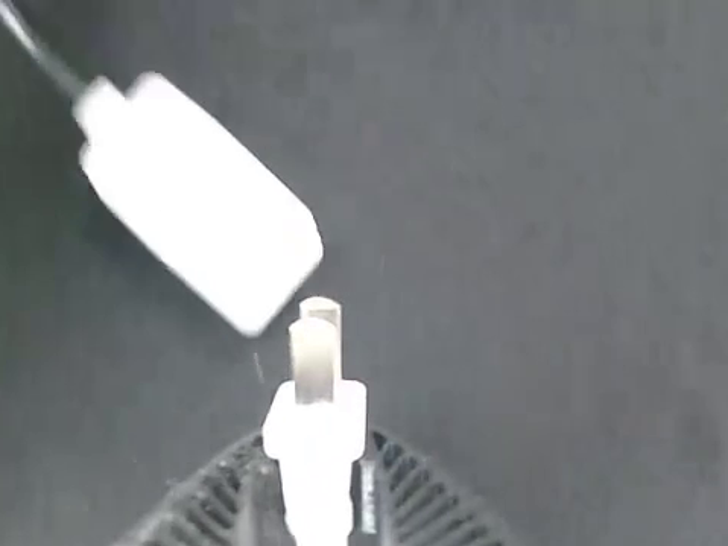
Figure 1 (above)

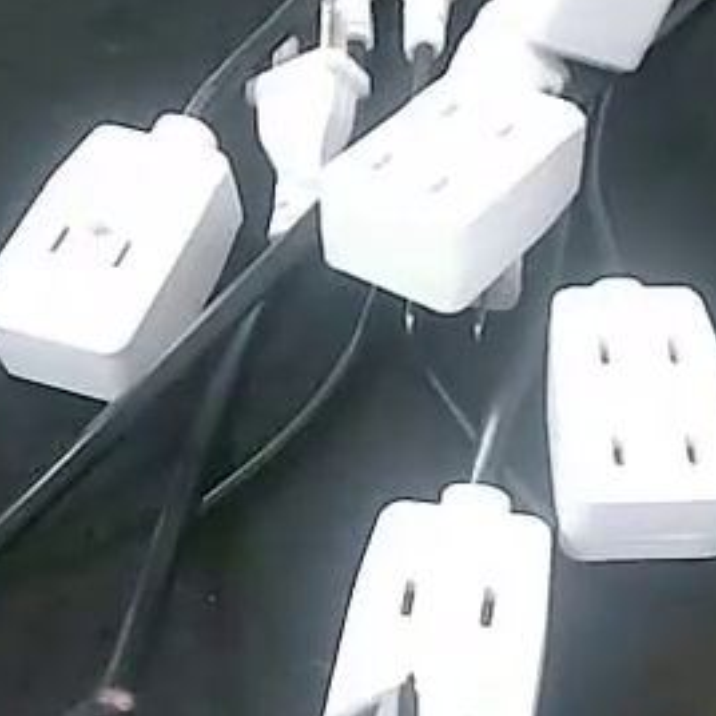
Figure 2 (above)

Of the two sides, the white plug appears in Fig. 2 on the right.
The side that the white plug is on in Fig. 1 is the left.
